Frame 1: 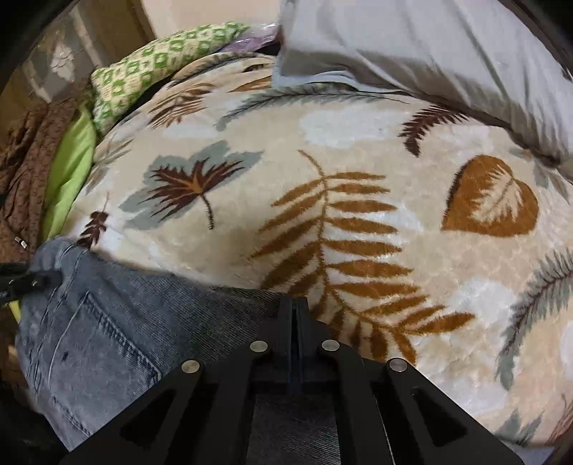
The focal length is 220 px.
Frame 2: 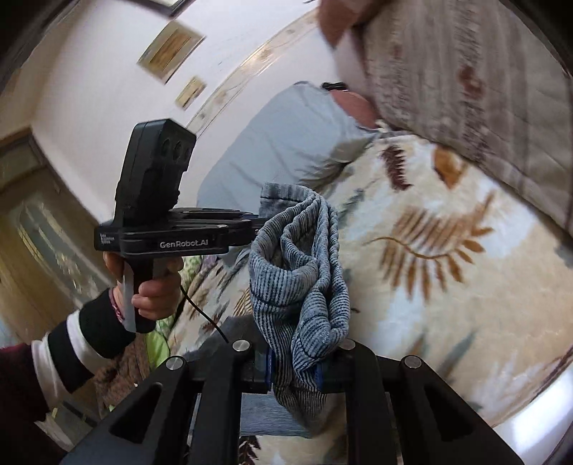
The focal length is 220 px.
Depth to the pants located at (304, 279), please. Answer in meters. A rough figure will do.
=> That's 0.09m.
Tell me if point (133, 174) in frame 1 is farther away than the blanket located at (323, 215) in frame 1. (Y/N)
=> Y
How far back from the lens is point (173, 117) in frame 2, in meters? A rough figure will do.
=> That's 0.83m.
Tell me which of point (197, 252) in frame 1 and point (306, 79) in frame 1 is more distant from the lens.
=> Looks like point (306, 79) in frame 1.
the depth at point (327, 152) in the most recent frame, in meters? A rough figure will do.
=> Point (327, 152) in the most recent frame sits about 0.52m away.
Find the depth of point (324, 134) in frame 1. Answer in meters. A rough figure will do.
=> 0.20m.
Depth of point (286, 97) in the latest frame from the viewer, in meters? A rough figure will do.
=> I'd estimate 0.61m.
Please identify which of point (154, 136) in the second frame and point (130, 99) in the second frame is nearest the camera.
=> Point (154, 136) in the second frame is closer.
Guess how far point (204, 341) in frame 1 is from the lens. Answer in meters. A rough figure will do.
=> Its depth is about 0.11m.
